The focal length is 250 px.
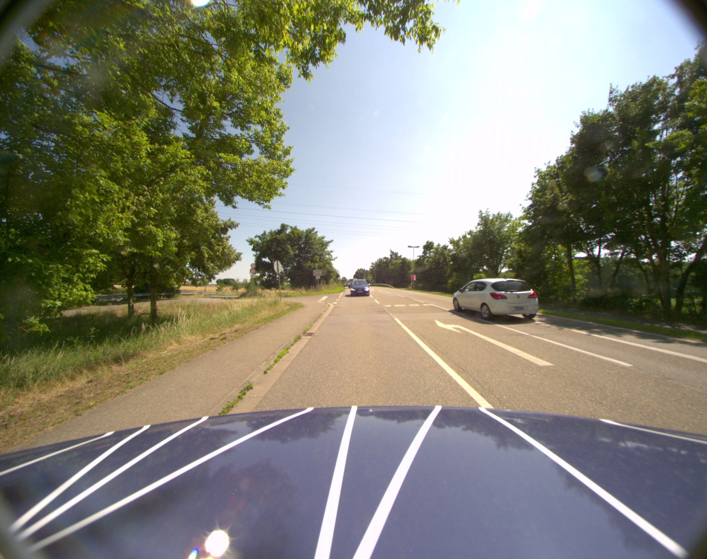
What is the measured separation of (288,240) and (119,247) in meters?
29.1

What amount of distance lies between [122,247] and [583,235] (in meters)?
18.7

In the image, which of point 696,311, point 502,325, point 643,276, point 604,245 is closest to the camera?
point 502,325

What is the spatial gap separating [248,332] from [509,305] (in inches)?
323

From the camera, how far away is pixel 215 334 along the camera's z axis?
27.4ft

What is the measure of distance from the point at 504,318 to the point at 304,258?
1375 inches

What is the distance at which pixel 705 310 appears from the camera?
31.8 ft

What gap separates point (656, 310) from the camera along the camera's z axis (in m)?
11.1

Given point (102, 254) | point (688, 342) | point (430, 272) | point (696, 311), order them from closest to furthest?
point (102, 254)
point (688, 342)
point (696, 311)
point (430, 272)

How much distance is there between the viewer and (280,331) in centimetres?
803

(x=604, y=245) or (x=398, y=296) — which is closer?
(x=604, y=245)

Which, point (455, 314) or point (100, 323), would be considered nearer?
point (455, 314)

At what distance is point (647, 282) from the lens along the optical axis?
12983 mm

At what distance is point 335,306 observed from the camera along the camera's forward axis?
52.3ft

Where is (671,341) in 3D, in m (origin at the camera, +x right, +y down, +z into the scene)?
(7.78, 1.44, 6.10)

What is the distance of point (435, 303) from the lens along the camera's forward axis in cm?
1582

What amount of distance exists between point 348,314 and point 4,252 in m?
10.00

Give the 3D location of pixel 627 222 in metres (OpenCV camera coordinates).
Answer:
(12.86, -2.81, 11.72)

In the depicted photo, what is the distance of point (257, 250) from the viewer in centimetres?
3380

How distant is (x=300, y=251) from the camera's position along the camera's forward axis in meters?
35.0

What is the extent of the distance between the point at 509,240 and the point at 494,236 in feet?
5.99

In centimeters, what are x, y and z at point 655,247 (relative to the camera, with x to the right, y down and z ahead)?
(1386, -158, 1144)
